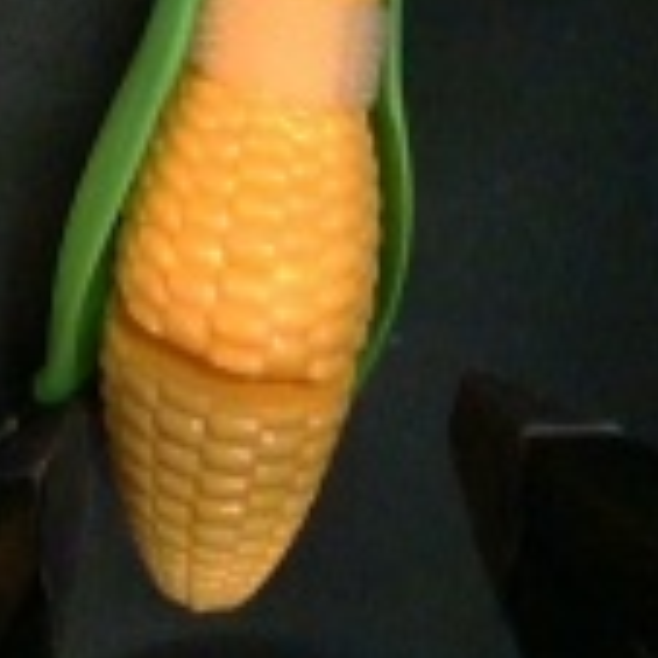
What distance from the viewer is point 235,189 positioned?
0.395ft

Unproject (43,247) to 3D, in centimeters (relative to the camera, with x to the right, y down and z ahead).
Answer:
(-4.5, -1.0, 14.1)

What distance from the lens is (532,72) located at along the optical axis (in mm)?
172

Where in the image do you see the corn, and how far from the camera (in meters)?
(241, 323), 0.122 meters

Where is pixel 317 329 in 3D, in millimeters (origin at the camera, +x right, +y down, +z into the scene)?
(-2, 0, 126)

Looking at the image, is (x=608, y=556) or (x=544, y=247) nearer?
(x=608, y=556)

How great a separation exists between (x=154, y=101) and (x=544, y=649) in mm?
74

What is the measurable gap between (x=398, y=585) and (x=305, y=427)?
2.56 inches

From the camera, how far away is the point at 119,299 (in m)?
0.130

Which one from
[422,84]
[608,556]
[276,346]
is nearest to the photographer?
[608,556]

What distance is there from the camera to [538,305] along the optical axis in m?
0.185

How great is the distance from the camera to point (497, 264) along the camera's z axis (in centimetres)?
17.9

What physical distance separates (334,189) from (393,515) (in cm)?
7.2

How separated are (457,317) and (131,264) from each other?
73mm

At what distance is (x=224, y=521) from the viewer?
134 millimetres

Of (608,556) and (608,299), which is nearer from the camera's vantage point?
(608,556)

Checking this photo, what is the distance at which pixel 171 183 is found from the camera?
0.403ft

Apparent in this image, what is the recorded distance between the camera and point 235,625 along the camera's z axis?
0.571 feet
